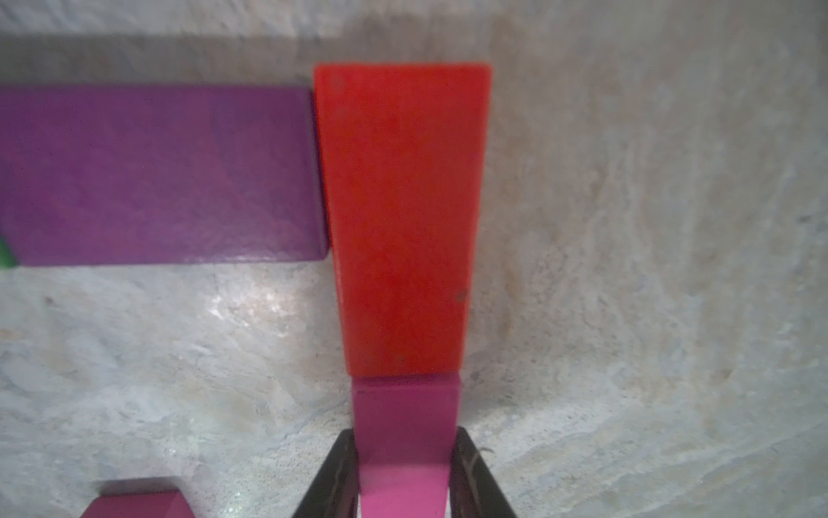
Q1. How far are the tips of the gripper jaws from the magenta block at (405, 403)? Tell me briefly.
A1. It's 2.8 cm.

